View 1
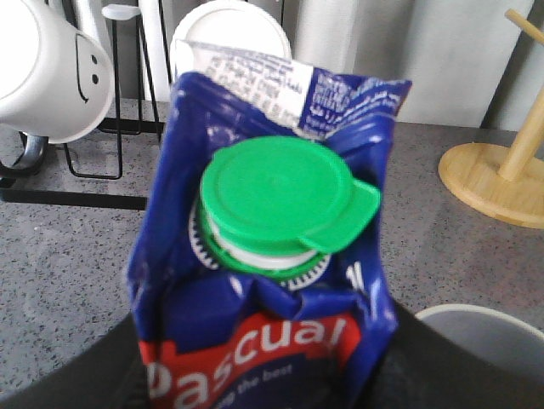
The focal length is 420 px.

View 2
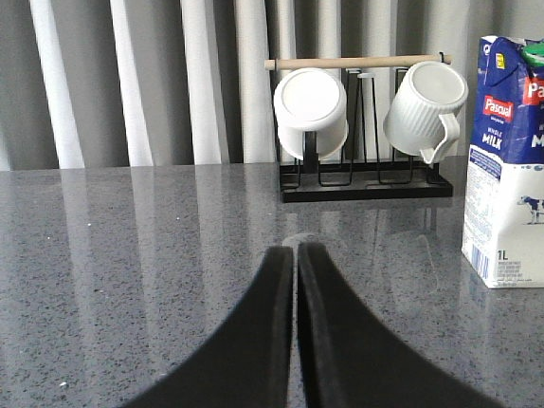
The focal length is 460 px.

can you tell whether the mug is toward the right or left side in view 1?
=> Left.
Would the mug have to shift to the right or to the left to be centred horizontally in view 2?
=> Left.
